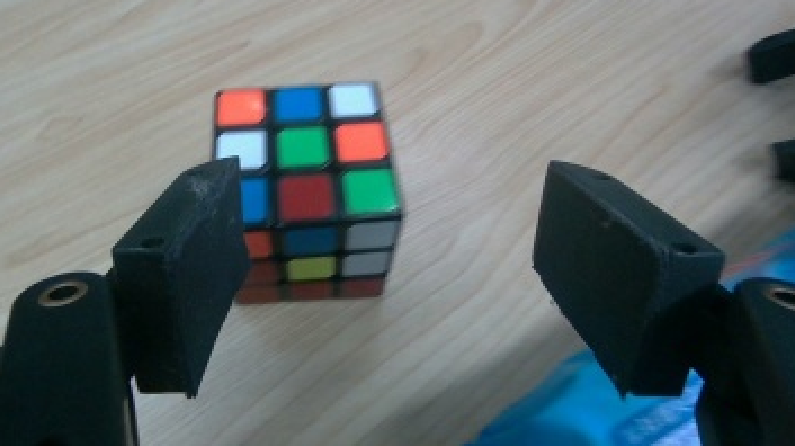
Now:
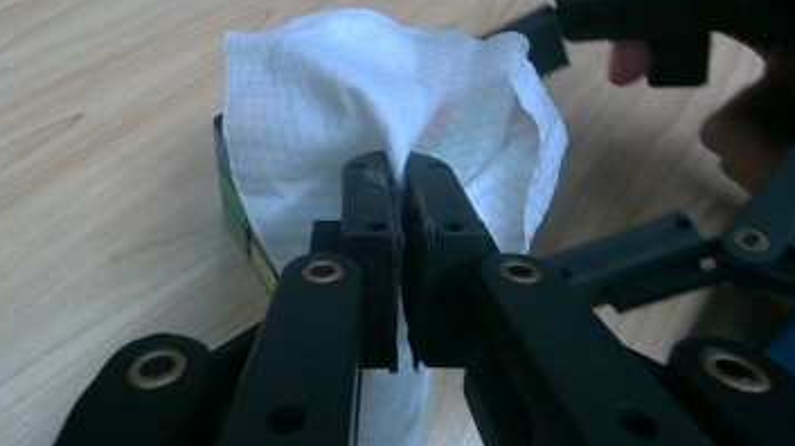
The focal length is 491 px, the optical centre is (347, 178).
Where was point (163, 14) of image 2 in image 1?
out of view
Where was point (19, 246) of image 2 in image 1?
[207, 114]
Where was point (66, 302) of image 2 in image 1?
hidden
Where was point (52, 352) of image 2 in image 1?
hidden
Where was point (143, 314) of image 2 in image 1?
hidden
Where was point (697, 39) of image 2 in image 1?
moved
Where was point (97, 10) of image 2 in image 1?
out of view
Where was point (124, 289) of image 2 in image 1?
hidden
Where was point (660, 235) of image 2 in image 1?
on the gripper
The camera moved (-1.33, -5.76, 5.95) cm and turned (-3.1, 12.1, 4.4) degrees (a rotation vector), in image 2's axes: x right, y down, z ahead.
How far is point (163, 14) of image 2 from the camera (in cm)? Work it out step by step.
In image 1: out of view, so can't triangulate
Estimated depth: about 22.0 cm
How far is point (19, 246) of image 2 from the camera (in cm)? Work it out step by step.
In image 1: (207, 114)
Lens distortion: small
Corrected for the turn = (207, 114) rotated by (3.1, -12.1, -4.4) degrees = (78, 96)
Disparity in y = 96 - 246 = -150 px
Pixels from centre = 96 - 178 = -82 px
Depth = (focal length * move down - pixels from centre * move ahead) / disparity = (491 * (-5.76) - (-82) * 5.95) / (-150) = (-2828.16 - (-487.9)) / (-150) = -2340.26 / (-150) = 15.6 cm
